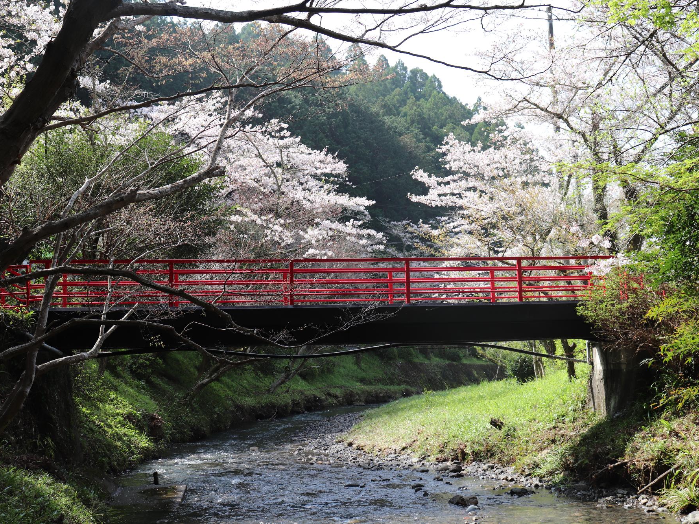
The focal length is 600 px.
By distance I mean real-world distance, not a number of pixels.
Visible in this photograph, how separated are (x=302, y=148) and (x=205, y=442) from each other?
38.8ft

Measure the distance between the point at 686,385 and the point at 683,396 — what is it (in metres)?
1.08

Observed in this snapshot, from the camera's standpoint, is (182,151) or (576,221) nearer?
(182,151)

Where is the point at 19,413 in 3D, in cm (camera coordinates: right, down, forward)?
(-581, 267, 1052)

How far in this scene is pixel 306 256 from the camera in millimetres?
21729

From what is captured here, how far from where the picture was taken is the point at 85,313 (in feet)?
37.5

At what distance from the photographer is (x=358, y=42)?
5645mm

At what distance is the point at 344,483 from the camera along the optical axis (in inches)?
534

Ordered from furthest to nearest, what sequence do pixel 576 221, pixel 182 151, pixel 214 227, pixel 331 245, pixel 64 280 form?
pixel 331 245 > pixel 214 227 > pixel 576 221 > pixel 64 280 > pixel 182 151

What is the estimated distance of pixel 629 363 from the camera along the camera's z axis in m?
13.0

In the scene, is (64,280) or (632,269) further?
(64,280)

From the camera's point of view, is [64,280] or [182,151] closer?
[182,151]

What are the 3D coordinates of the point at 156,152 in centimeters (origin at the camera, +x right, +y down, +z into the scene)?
(-549, -311, 1701)

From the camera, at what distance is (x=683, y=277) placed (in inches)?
371

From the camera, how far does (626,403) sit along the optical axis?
1305cm

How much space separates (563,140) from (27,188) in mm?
13749

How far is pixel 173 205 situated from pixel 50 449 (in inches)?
330

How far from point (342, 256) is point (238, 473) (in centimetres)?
1141

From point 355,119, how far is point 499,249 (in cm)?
2495

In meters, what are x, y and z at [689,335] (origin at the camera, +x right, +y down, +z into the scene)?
(5.31, 1.15, 9.36)

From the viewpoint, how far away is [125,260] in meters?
13.0

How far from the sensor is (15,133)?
4.72 metres

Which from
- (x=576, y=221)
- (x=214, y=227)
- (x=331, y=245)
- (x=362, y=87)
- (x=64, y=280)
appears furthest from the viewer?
(x=362, y=87)
